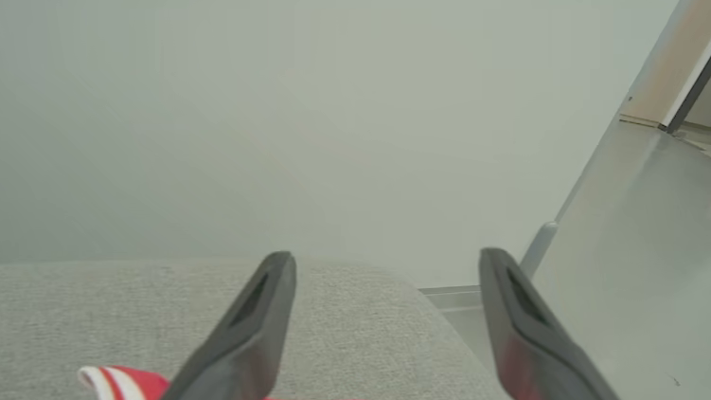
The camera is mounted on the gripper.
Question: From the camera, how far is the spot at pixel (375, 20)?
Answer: About 57.8 centimeters from the camera.

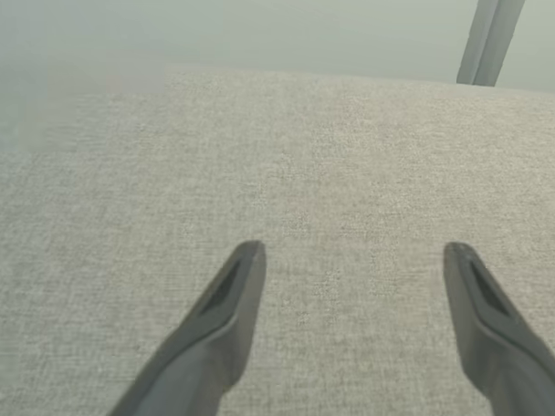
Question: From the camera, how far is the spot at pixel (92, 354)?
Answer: About 17.3 centimeters from the camera.

